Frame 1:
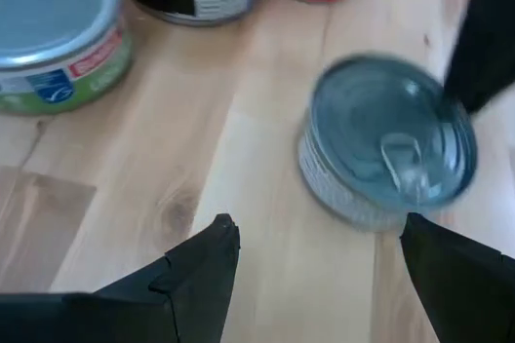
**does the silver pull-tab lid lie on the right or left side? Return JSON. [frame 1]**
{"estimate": "right"}

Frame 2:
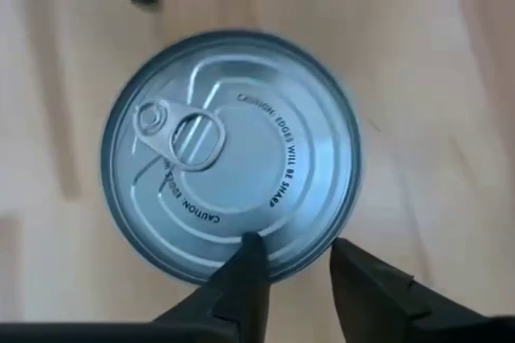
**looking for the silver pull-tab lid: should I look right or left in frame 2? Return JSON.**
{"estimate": "left"}

